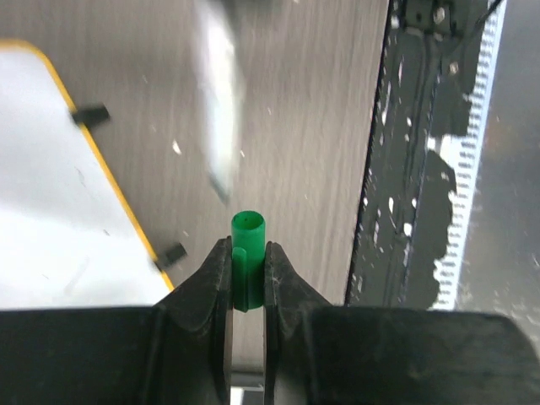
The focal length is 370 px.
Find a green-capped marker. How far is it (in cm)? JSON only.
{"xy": [246, 223], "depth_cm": 11.7}
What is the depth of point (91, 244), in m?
0.285
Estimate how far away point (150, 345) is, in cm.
4.2
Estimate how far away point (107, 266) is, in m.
0.291
